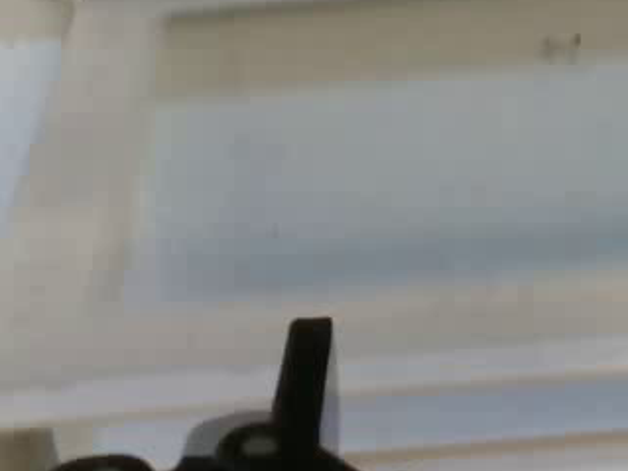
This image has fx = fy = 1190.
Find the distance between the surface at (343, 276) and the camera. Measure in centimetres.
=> The depth of the surface at (343, 276) is 45.6 cm.
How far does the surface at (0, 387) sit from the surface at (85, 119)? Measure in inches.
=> Measured point to point, the surface at (85, 119) and the surface at (0, 387) are 4.6 in apart.
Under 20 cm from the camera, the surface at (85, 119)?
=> no
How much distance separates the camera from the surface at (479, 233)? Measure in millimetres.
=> Along the camera's viewing axis, the surface at (479, 233) is 457 mm out.
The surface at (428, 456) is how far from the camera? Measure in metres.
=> The range from the camera to the surface at (428, 456) is 0.331 m.
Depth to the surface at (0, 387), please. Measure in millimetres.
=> The z-distance from the camera to the surface at (0, 387) is 307 mm.
